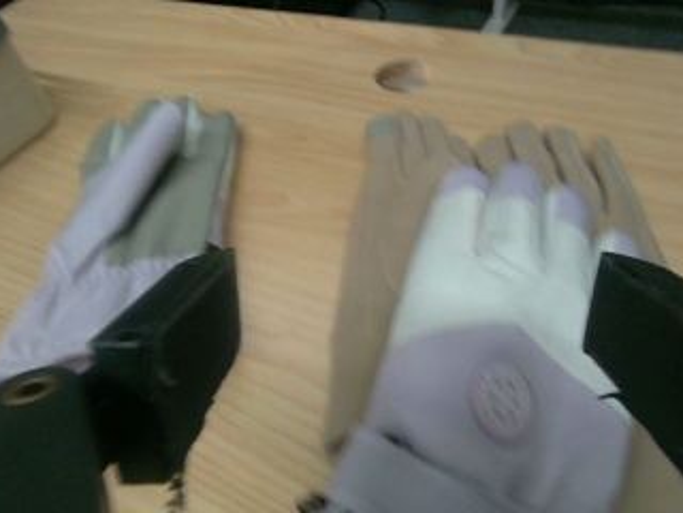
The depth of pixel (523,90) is 36.3 cm.
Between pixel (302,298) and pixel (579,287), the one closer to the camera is pixel (579,287).
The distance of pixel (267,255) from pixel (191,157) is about 10.3 cm.
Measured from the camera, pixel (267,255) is 29.5 cm away.
